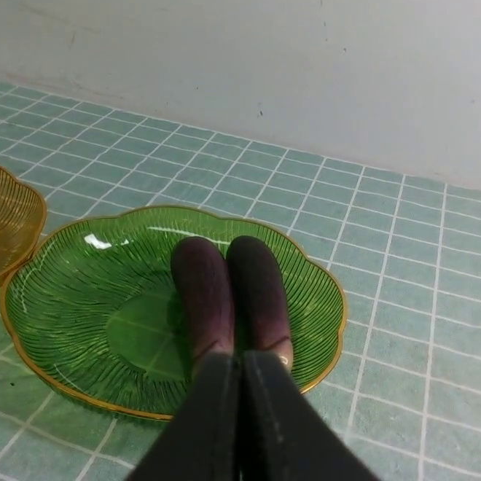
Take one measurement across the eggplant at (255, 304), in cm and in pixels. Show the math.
Real size ≈ 3.7 cm
Opposite edges: (238, 308), (286, 298)
Apparent size = √((286 − 238)² + (308 − 298)²) = 49 px
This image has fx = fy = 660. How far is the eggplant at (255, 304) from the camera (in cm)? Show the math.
Distance = focal length × real size / apparent size = 660 × 3.7 / 49 = 49.8 cm
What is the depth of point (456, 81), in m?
0.752
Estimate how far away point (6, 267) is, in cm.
50.0
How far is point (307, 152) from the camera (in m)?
0.846
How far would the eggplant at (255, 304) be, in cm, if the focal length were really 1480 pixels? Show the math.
Distance = focal length × real size / apparent size = 1480 × 3.7 / 49 = 111.8 cm
